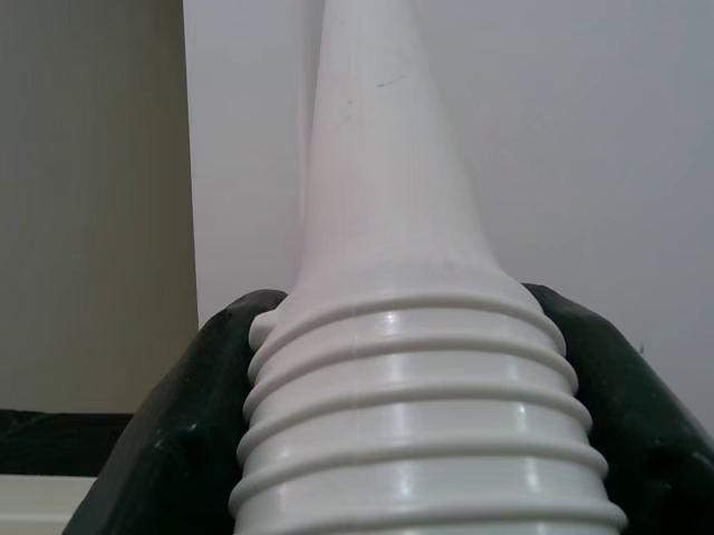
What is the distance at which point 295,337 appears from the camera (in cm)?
6.2

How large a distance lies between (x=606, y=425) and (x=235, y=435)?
0.051 metres

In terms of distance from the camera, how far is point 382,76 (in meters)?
0.086

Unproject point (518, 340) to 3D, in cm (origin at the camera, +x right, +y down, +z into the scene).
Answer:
(2.1, 1.0, 5.8)

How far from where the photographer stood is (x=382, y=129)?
0.076m

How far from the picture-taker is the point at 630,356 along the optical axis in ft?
0.214

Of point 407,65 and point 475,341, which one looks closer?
point 475,341

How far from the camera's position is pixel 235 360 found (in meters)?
0.068

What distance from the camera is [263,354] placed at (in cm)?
6.5

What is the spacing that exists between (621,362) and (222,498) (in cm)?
5.9

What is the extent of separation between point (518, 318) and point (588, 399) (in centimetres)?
1.6

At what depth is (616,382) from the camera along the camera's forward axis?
6.2 centimetres

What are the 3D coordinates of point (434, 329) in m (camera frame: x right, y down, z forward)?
(0.010, 0.008, 0.057)

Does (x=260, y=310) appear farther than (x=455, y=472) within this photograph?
Yes

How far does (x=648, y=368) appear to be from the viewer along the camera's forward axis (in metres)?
0.064

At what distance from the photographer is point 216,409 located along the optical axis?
0.060 metres

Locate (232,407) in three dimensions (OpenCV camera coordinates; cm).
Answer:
(-1.7, 2.0, 6.2)

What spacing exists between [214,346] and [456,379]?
0.036 metres
